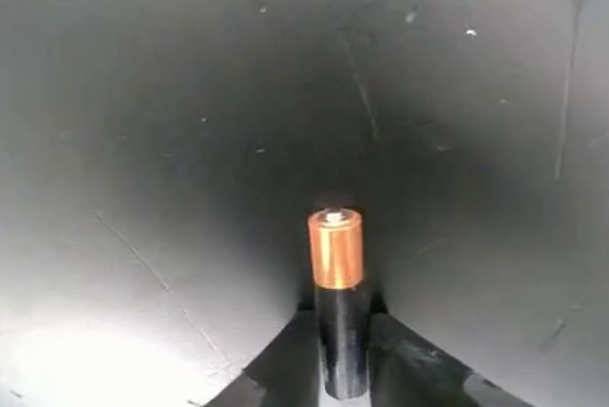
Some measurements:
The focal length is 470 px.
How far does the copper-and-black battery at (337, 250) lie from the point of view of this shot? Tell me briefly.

The range from the camera to the copper-and-black battery at (337, 250) is 3.7 inches.

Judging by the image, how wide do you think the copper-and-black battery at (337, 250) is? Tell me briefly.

The real width of the copper-and-black battery at (337, 250) is roughly 0.4 inches.

